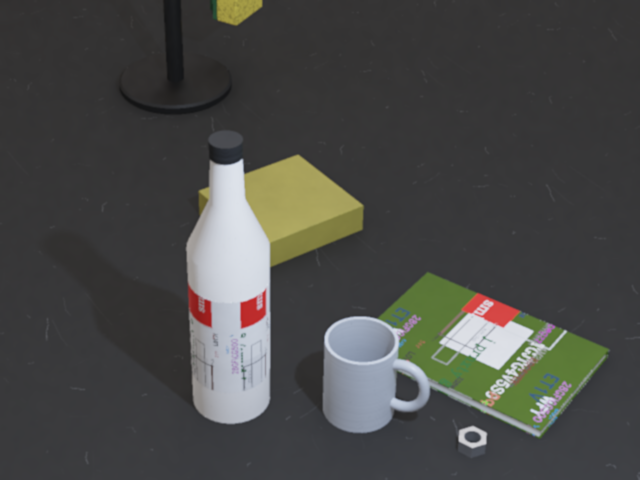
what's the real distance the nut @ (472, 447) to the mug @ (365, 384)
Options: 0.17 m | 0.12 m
0.12 m
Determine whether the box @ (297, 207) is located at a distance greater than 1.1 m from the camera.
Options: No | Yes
Yes
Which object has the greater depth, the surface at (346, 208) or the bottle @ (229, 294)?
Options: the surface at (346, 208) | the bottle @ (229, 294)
the surface at (346, 208)
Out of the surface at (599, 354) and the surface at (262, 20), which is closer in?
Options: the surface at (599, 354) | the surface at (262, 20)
the surface at (599, 354)
